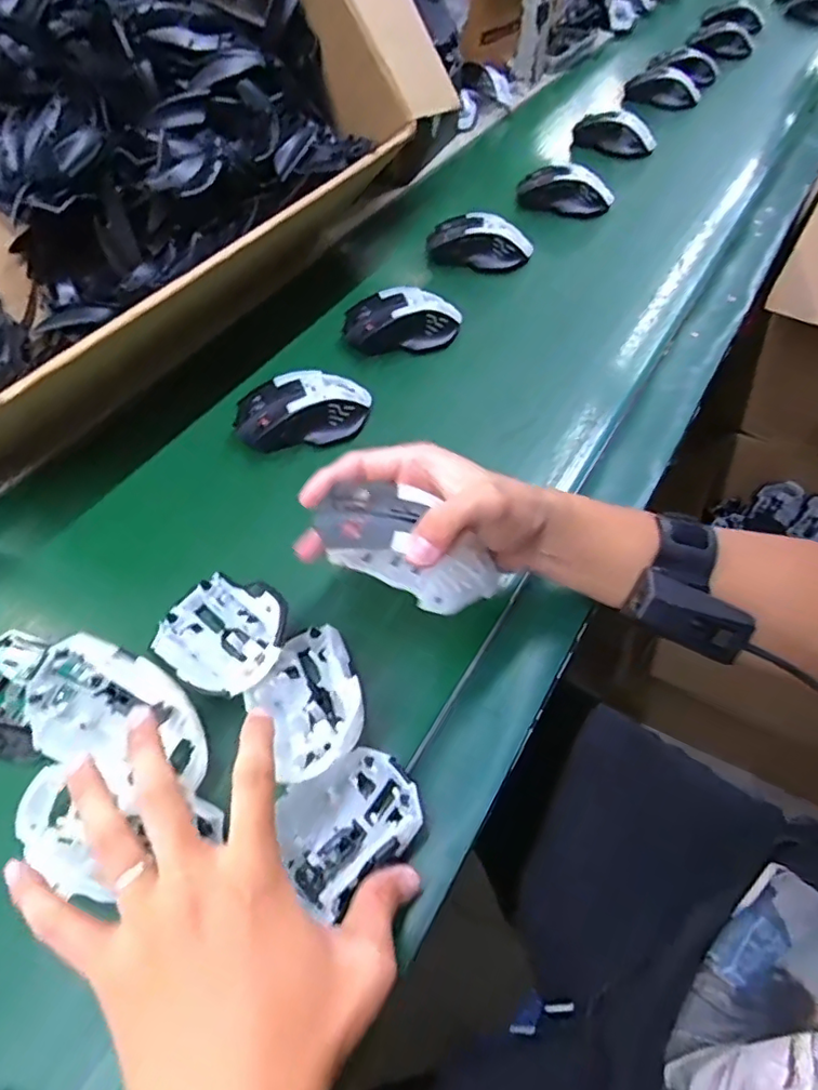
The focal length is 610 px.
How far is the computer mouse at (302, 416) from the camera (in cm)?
53.1
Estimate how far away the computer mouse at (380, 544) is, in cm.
35.1
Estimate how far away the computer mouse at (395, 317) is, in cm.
61.3
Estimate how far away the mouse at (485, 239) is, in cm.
69.4
